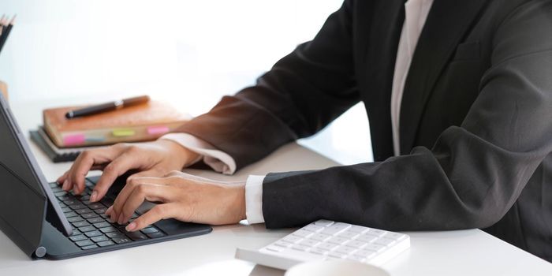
### Which is farther from the spot the photo was taken from, the notebook at 112,124 or the black keyboard at 96,221?
The notebook.

### How do the notebook at 112,124 and the white shirt cuff at 205,152 compare in size? Which is bigger?
The notebook.

### The length of the black pen at 107,106 is what? No need to be exact. Don't use digits.
Thirteen centimetres.

### For this image, determine the depth of the spiral notebook at 54,149. No need to be exact. Don't use digits.
One hundred sixty-six centimetres.

